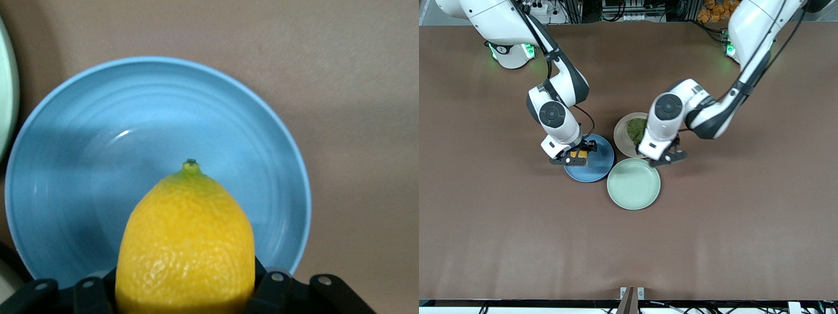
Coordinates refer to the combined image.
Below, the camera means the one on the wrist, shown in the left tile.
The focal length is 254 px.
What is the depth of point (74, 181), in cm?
17.3
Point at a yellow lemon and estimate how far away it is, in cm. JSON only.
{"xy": [186, 239], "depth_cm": 9.5}
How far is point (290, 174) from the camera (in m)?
0.162
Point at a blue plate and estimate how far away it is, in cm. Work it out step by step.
Position in the image: (85, 170)
Opposite edges: (5, 177), (303, 161)
Apparent span = sqrt((303 - 5)^2 + (177 - 161)^2) = 298 px
True span: about 18.6 cm
Distance = focal length * true span / apparent span = 254 * 18.6 / 298 = 15.9 cm
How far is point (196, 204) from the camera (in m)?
0.104
